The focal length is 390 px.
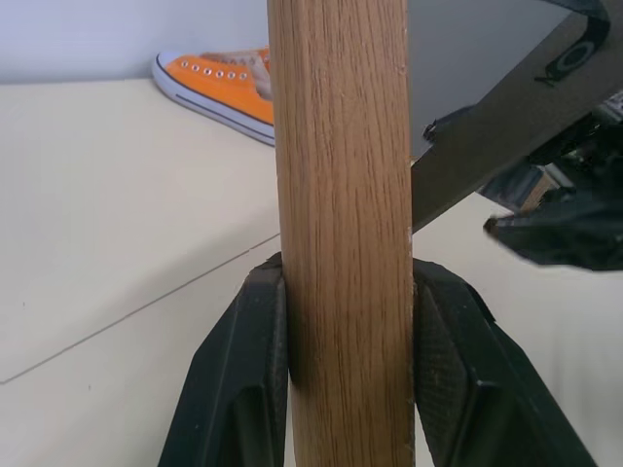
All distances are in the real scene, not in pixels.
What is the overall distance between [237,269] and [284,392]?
0.230 metres

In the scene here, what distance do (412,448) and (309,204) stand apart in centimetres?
5.8

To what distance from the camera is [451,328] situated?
0.223 feet

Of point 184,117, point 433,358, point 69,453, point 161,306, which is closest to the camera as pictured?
point 433,358

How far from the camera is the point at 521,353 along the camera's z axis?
64 mm

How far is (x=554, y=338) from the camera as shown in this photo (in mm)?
358

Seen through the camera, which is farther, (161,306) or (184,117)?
(184,117)

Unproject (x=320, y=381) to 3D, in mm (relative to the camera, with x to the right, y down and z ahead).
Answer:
(2, 31, 81)

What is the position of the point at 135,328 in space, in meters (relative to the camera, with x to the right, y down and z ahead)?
(-0.107, 0.058, 0.235)

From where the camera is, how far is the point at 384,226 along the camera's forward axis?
0.263 feet

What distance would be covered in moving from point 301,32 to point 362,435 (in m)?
0.087

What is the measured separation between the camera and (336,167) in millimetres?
81

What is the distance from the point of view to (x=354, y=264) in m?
0.079

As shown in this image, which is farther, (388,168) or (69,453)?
(69,453)

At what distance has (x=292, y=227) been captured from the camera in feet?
0.279

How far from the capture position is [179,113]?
20.34 inches

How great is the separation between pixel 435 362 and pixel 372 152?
44 millimetres

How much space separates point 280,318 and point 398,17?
0.224 feet

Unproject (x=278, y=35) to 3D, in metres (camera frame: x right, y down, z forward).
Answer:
(-0.007, -0.045, 0.085)

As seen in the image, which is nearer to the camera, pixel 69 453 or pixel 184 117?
pixel 69 453

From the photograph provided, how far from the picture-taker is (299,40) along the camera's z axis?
0.265 ft

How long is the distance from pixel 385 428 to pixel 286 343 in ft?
0.092

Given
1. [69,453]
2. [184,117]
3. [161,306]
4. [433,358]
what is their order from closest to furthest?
[433,358], [69,453], [161,306], [184,117]
